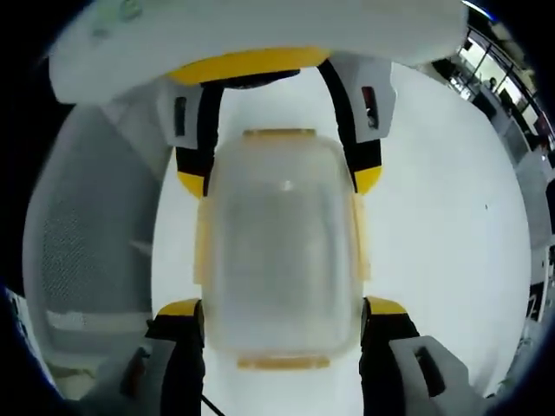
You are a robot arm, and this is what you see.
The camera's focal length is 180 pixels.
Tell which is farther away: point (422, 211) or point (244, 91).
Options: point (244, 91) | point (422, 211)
point (244, 91)
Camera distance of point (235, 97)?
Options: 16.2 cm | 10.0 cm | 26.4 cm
26.4 cm
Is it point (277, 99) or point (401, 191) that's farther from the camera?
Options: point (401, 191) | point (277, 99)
point (277, 99)
